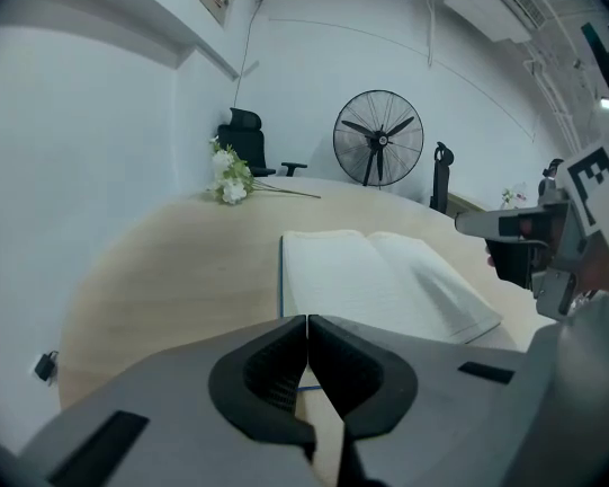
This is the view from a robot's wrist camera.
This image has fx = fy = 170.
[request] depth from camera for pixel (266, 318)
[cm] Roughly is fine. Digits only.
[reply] 15
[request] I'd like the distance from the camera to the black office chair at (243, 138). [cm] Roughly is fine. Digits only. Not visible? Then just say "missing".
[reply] 120
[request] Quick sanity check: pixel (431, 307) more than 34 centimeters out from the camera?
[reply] no
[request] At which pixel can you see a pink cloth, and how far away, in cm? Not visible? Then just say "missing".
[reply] missing
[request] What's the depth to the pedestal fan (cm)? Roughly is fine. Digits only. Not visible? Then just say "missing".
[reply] 117
